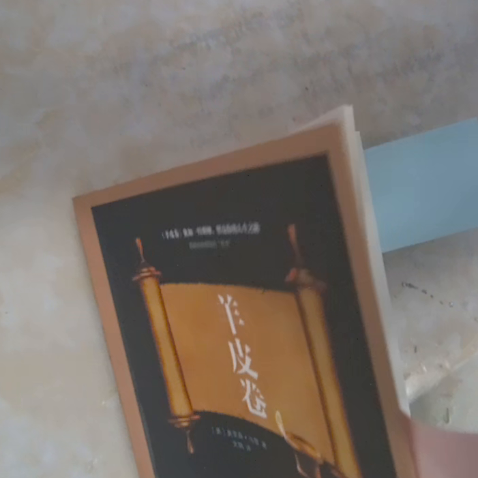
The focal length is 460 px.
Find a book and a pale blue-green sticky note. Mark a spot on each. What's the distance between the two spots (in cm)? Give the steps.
Book: pixel (234, 256), depth ≈ 16.1 cm
Pale blue-green sticky note: pixel (429, 179), depth ≈ 24.8 cm
Offset in the image plane ≈ 11.7 cm
Depth offset = 24.8 - 16.1 = 8.7 cm
Total distance = √(offset in the image plane² + depth offset²) = √(11.7² + 8.7²) = 14.6 cm
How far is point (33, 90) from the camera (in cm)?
21.3
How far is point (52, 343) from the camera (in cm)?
21.9
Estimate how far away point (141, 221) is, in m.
0.190
